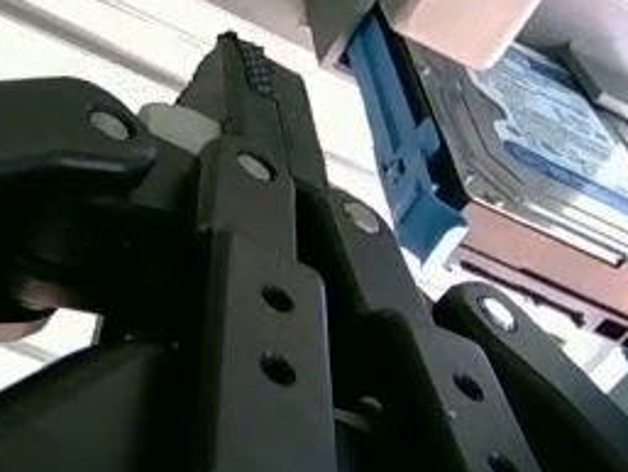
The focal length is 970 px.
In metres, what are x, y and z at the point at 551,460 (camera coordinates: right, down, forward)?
(0.025, 0.024, 0.109)

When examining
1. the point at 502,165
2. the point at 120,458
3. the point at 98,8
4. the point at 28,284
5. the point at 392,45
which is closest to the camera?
the point at 120,458

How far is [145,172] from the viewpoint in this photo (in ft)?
0.368

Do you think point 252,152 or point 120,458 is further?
point 252,152

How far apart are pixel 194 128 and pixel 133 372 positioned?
56mm

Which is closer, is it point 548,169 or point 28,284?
point 28,284

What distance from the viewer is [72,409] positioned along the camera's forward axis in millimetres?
79

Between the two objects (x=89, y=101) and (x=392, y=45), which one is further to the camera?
(x=392, y=45)

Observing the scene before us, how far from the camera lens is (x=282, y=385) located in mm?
84

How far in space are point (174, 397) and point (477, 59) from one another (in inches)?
6.32

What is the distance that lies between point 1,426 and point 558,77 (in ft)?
1.033

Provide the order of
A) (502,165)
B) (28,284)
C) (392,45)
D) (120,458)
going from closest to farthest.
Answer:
1. (120,458)
2. (28,284)
3. (502,165)
4. (392,45)

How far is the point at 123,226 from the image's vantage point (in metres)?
0.109

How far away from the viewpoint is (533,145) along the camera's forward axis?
0.933 ft

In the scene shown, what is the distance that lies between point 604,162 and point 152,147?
0.726ft

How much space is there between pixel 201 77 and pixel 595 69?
250mm

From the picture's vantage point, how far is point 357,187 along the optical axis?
417 mm

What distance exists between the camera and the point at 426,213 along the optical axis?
9.30 inches

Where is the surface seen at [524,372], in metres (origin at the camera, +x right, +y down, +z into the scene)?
(0.023, 0.015, 0.114)

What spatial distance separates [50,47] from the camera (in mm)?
367

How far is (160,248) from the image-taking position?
0.111 metres

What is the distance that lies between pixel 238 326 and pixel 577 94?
0.291m

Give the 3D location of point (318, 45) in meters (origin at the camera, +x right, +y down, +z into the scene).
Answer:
(0.001, -0.068, 0.342)
